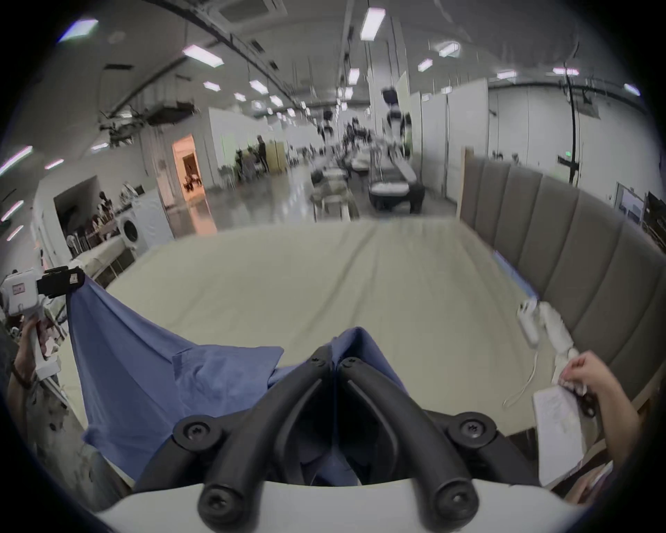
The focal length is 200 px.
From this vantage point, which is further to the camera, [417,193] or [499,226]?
[417,193]

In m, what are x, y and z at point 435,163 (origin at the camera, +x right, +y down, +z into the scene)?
(1.823, -1.841, 2.910)

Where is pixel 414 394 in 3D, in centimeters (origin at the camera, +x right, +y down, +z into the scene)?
(14.3, 22.3, 28.1)

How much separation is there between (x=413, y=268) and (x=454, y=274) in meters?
0.133

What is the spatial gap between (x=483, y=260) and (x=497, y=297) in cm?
20.3

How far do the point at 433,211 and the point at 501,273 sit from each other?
7.145 feet

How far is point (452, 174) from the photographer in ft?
8.066

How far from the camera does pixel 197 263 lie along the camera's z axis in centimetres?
73.4

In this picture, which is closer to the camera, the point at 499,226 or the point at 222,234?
the point at 499,226

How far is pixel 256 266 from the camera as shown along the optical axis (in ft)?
2.188

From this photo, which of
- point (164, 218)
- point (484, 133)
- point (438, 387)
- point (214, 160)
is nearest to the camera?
point (438, 387)

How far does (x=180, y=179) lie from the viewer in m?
5.691

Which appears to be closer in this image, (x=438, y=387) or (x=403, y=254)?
(x=438, y=387)

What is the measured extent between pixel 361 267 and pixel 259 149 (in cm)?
805.3

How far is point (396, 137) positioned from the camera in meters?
1.847

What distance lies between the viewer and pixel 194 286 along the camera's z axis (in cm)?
59.1

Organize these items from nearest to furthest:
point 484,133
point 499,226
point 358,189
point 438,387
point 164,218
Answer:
point 438,387
point 499,226
point 484,133
point 164,218
point 358,189

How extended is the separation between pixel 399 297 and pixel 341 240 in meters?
0.372

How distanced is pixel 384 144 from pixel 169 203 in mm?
7825

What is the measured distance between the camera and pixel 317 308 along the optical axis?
483 mm

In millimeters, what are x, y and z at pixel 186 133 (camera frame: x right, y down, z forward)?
(-5322, -4867, 4753)

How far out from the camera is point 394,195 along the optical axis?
86.09 inches

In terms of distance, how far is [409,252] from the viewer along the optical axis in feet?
2.194
